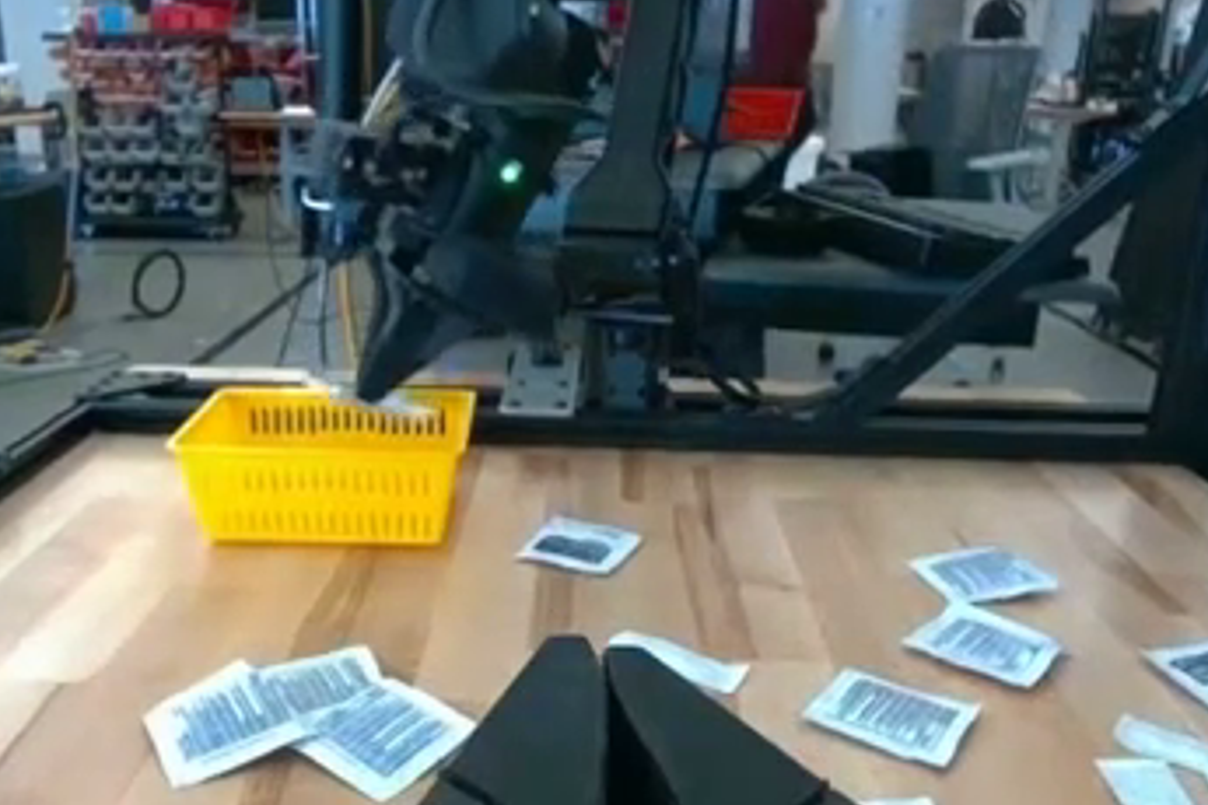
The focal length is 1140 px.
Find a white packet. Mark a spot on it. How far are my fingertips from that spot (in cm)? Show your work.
Where the fingertips would meet: pixel (612, 691), depth ≈ 11.0 cm
White packet: pixel (891, 715), depth ≈ 43.8 cm
Forward = object depth - fingertip depth = 43.8 - 11.0 = 32.8 cm
Right of the fingertips ≈ 13.9 cm
Down from the fingertips ≈ 6.7 cm
Straight-line distance = √(forward² + right² + down²) = √(32.8² + 13.9² + 6.7²) = 36.2 cm
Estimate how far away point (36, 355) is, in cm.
306.5
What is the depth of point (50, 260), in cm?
343.3
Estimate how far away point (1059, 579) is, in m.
0.542
